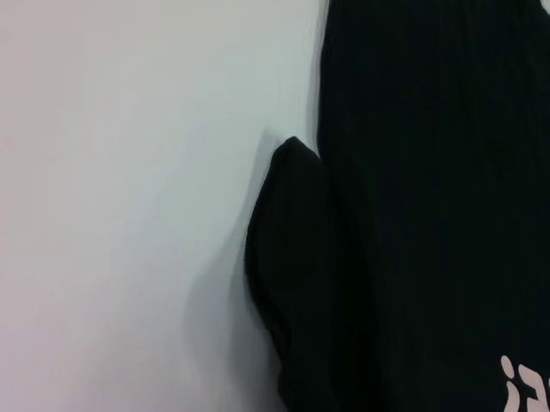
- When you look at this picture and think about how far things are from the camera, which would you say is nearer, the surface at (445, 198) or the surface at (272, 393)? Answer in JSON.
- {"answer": "surface at (272, 393)"}
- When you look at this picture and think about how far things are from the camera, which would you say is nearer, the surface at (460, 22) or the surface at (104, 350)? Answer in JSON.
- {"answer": "surface at (104, 350)"}
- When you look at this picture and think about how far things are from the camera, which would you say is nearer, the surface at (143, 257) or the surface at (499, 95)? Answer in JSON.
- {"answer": "surface at (143, 257)"}
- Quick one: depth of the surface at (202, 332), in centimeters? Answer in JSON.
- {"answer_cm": 18}
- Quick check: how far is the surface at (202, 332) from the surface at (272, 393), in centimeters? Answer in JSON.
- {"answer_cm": 4}
